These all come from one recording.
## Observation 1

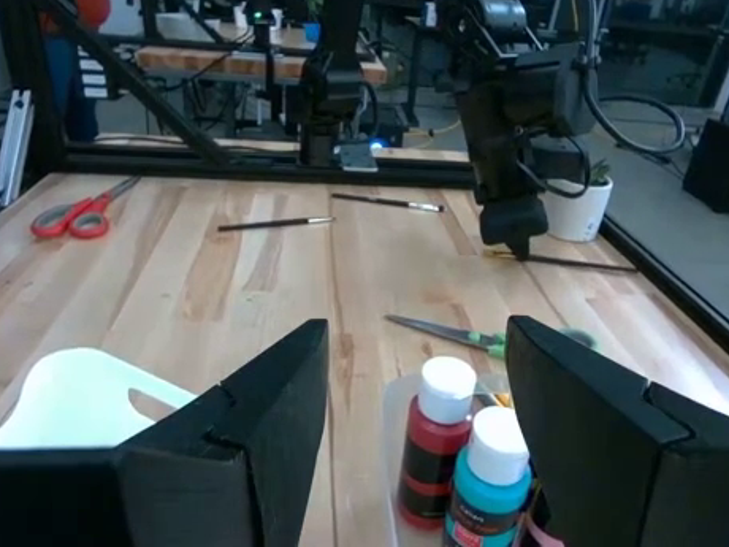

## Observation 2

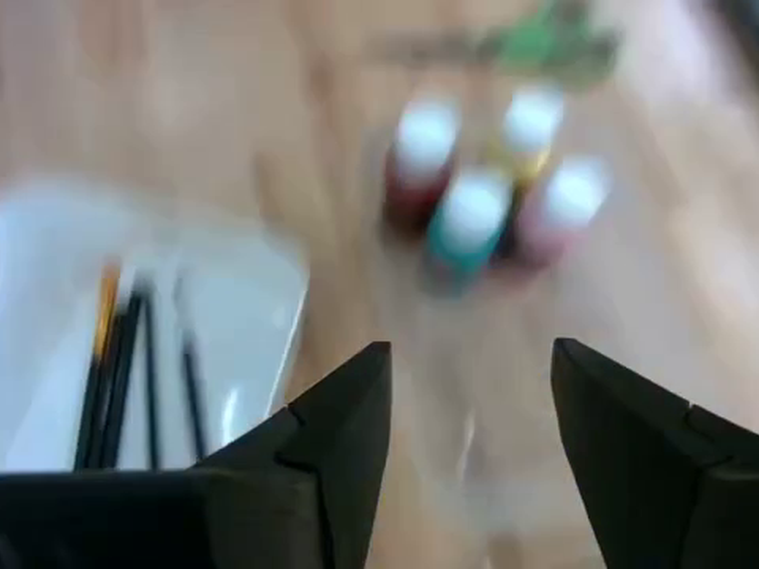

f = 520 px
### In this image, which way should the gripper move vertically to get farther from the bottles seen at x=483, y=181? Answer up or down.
down

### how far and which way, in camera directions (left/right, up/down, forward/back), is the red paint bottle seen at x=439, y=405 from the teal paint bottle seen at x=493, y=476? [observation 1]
left 2.2 cm; up 2.8 cm; forward 1.5 cm

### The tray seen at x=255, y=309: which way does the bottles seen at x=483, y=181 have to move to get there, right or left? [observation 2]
left

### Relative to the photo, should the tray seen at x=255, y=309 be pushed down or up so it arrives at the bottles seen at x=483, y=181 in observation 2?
up

